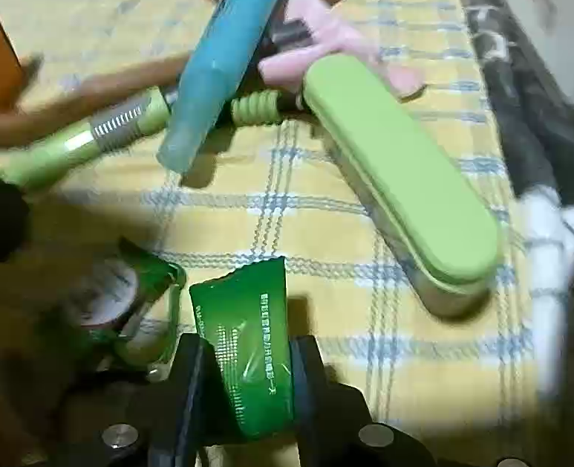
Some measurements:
Which has the larger distance to the camera, the spot at 468,442 or the spot at 545,111?
=> the spot at 545,111
How do the spot at 479,144 and the spot at 376,343 compare, which is closer to the camera?
=> the spot at 376,343
I'd like to know the distance between the spot at 366,213 and the spot at 468,442. (in mm)
=> about 95 mm
In three-dimensional space, how far apart are the spot at 376,343 and the spot at 479,144 in mm?
=> about 106 mm
what depth is the spot at 366,213 at
(in mm)
=> about 182 mm
Tell me if the spot at 119,169 is nearer to the camera than 100 mm.
=> nope
Tell me how far into the scene the spot at 30,128 sits, measured from the camera. (in mm)
=> about 219 mm
The spot at 30,128 to the spot at 119,169, how far in mm?
=> about 67 mm
